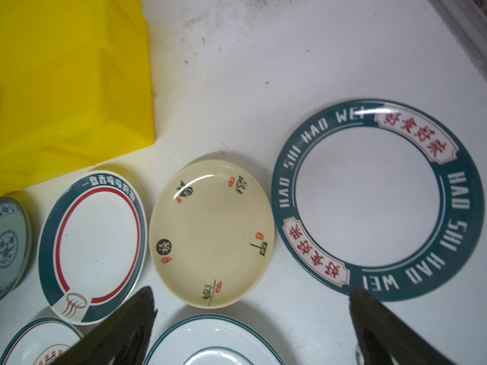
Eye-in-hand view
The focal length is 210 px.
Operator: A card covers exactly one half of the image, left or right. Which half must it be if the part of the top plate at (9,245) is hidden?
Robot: left
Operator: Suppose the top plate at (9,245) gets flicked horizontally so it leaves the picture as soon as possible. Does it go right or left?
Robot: left
